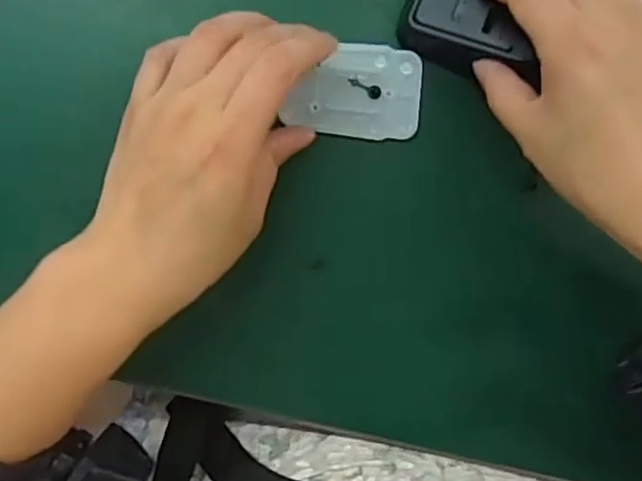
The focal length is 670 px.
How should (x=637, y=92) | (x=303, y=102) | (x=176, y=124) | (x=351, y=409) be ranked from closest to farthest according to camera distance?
(x=637, y=92) → (x=176, y=124) → (x=303, y=102) → (x=351, y=409)

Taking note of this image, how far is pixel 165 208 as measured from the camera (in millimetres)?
265

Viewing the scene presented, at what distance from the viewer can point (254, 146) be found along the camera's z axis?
26.6 cm

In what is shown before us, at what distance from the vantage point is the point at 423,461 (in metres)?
0.352

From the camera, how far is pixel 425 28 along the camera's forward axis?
0.310 metres

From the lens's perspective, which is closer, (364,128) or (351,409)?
(364,128)

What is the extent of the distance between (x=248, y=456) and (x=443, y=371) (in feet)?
0.382

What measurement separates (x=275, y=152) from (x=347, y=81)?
0.055m

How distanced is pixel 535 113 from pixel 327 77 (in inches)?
4.08

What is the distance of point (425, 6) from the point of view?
0.309 m

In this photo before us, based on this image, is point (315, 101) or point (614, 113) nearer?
point (614, 113)

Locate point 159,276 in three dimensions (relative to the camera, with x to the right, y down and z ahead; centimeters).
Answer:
(-6.3, 1.3, 26.5)

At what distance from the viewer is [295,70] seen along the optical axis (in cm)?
26.7

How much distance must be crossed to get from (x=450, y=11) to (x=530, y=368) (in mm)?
200

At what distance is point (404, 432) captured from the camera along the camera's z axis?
386 mm

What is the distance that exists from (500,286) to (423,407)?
8.1 cm

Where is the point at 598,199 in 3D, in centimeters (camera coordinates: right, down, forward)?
(10.7, -1.6, 25.5)

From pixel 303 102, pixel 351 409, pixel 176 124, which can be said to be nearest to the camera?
pixel 176 124

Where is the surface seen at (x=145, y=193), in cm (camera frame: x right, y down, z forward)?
(-7.0, -1.9, 27.0)

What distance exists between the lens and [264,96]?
0.262 metres

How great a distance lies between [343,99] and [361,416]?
0.589 feet

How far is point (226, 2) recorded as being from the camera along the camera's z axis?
12.67 inches

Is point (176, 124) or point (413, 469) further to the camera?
point (413, 469)
